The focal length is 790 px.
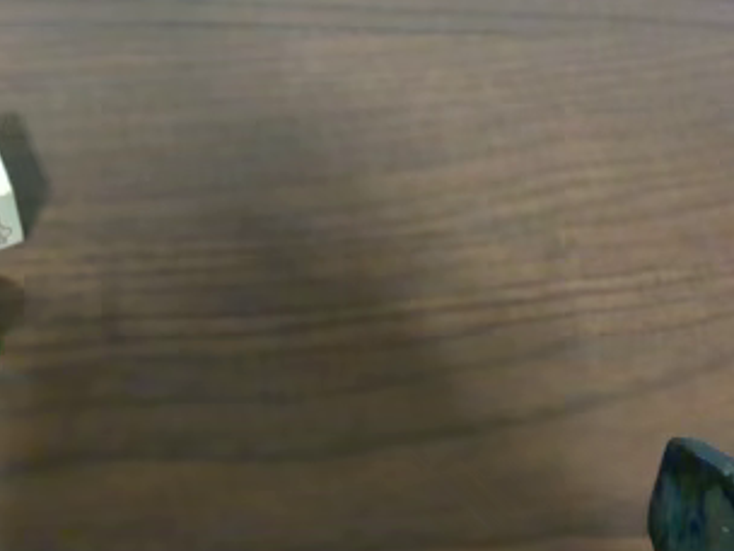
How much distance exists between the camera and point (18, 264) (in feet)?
0.683

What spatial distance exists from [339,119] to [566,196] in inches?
3.15

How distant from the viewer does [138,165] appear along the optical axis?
232mm

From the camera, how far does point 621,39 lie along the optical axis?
0.315 metres

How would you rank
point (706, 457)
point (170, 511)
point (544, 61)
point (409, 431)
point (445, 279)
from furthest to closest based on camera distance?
point (544, 61), point (445, 279), point (409, 431), point (170, 511), point (706, 457)

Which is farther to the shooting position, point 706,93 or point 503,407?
point 706,93

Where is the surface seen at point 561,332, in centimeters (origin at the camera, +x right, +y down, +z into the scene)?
(5.7, 1.7, 24.8)

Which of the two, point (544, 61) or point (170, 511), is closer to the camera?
point (170, 511)

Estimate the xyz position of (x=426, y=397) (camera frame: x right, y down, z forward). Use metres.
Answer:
(0.015, 0.034, 0.227)

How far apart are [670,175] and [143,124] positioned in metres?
0.183

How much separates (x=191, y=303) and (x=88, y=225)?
0.038 m

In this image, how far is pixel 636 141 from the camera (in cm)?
29.3

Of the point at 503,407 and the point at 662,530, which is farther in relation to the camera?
the point at 503,407

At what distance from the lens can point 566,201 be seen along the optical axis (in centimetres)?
27.1

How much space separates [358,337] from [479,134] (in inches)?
3.53

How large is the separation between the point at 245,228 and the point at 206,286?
0.074ft

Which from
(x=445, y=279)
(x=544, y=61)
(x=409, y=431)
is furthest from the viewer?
(x=544, y=61)

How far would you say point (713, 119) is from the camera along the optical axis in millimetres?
309

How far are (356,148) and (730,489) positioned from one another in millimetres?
184

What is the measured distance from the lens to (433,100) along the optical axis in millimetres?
275

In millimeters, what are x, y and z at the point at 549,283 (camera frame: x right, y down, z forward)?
(55, 2, 255)

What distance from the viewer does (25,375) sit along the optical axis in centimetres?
19.6

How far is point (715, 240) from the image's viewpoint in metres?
0.281
